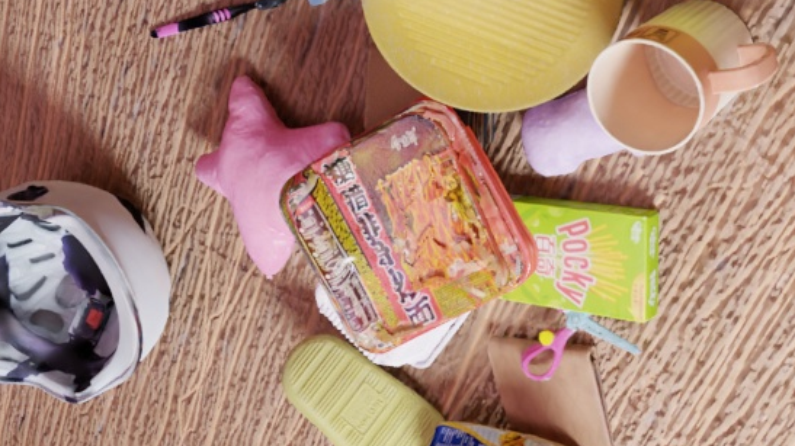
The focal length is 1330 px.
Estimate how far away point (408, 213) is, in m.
1.022
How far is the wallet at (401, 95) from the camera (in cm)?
110.6
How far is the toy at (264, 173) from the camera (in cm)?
120.8
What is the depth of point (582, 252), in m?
1.059
